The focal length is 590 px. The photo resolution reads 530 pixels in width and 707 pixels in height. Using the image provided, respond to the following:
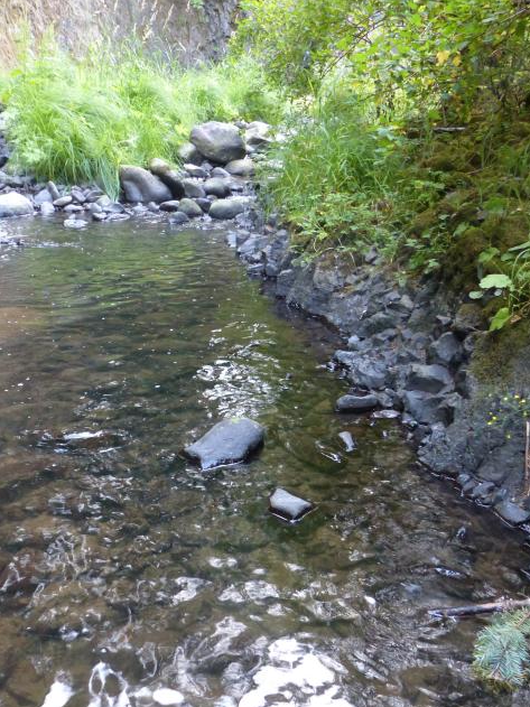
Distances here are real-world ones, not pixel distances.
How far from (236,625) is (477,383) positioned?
1496 mm

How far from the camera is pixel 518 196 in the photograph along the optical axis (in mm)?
2920

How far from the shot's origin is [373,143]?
464 centimetres

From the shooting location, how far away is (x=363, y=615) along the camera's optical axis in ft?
5.72

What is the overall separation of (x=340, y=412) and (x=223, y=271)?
2863mm

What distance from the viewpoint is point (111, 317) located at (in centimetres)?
423

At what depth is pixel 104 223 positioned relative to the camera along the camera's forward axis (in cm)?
766

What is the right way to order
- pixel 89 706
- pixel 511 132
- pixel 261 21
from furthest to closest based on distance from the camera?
pixel 261 21
pixel 511 132
pixel 89 706

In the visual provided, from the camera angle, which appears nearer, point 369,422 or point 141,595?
point 141,595

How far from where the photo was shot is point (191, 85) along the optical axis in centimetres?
1100

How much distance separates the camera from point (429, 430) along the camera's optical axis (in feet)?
9.00

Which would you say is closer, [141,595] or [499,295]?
[141,595]

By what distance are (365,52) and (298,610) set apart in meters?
2.87

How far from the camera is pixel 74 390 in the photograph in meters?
3.13

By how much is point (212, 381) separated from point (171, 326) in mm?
962

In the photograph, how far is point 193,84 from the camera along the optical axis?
11070mm

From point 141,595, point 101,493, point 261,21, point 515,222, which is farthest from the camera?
point 261,21

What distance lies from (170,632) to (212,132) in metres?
9.47

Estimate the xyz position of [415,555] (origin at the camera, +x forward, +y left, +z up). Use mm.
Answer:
(2000, -520, -700)

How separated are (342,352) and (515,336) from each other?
47.8 inches

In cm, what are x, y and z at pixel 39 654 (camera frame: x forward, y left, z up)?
(156, 62, -83)

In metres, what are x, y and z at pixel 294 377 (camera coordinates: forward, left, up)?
(3.37, -0.17, -0.14)
